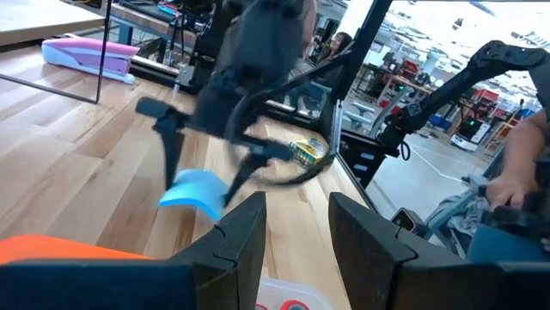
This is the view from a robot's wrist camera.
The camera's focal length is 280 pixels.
I'd like the distance from the camera to pixel x=339, y=164. In inches, please.
26.5 in.
What distance is pixel x=442, y=149 from the camera at? In inches, please.
197.5 in.
Please tell me the depth of pixel x=406, y=127 as seen from the camera. In inches, please.
34.0 in.
From where the camera stands, is pixel x=485, y=150 or pixel x=57, y=235 closer?
Pixel x=57, y=235.
Would pixel x=415, y=61 be more than 300 in from the camera in this shot? (yes/no)
No.
Estimate the real-world distance between pixel x=442, y=149 and pixel x=415, y=61. In inches, please.
71.7 in.
Looking at this photo, what's the depth of pixel x=134, y=245? In inches, please.
11.1 in.
Estimate the true distance between pixel x=134, y=245 and pixel x=485, y=150. In inches, please.
211.2 in.
